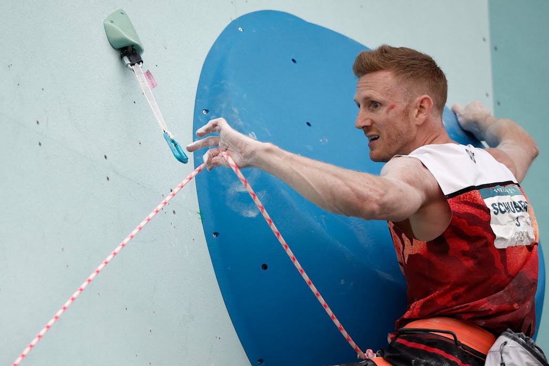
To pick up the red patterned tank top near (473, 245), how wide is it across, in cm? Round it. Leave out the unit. 43
